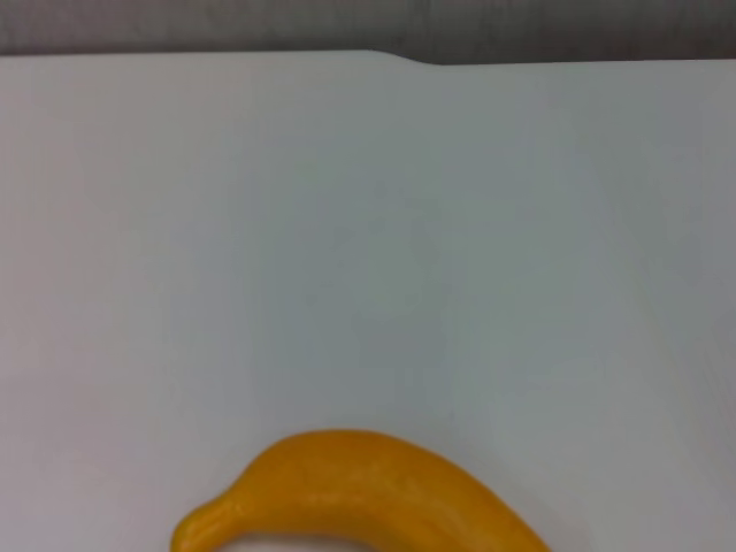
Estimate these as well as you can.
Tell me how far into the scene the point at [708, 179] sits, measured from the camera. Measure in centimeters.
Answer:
It's 40.6 centimeters away.
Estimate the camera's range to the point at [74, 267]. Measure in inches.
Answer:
Maybe 13.9 inches.
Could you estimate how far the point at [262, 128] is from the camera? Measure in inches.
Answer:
It's about 17.3 inches away.
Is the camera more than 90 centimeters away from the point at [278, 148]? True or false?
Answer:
false
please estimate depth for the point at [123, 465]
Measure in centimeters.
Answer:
Close to 27.6 centimeters.
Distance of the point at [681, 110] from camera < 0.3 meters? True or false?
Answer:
false
